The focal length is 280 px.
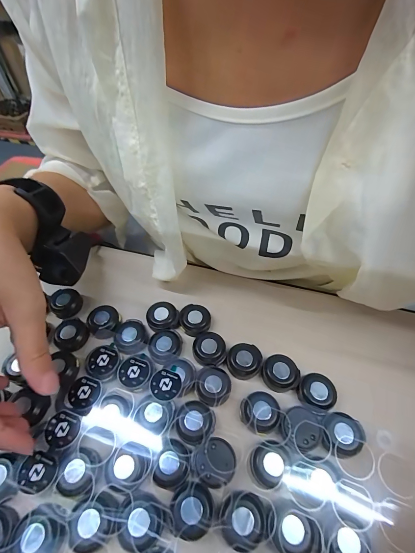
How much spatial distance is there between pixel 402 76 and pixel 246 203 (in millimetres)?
108

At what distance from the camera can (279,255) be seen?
0.255 meters

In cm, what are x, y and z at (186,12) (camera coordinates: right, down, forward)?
(-1.2, -14.2, 15.0)

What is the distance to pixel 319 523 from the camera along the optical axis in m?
0.175

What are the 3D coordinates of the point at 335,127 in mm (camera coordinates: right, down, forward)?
(73, -84, 158)

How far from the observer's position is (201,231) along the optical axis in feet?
0.899

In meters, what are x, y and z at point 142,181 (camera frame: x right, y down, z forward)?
(-0.049, -0.071, 0.208)

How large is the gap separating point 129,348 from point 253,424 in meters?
0.118

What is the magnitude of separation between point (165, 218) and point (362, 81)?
14.7 centimetres

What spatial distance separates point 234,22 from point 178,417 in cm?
25.1

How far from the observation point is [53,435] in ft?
0.662

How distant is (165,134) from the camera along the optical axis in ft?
0.589

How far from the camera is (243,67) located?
0.512 feet

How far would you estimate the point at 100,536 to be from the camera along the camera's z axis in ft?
0.561

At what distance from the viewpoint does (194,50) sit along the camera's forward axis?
162 mm

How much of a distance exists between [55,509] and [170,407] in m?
0.092

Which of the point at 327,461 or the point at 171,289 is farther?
the point at 171,289

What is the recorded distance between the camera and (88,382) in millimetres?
224

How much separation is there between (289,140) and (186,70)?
3.03 inches

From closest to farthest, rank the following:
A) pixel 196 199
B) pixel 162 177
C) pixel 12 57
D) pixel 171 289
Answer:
pixel 162 177 < pixel 196 199 < pixel 171 289 < pixel 12 57

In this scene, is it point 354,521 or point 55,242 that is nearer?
point 354,521

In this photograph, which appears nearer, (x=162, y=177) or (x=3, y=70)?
(x=162, y=177)

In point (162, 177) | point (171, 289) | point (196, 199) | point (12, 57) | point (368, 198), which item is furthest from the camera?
point (12, 57)
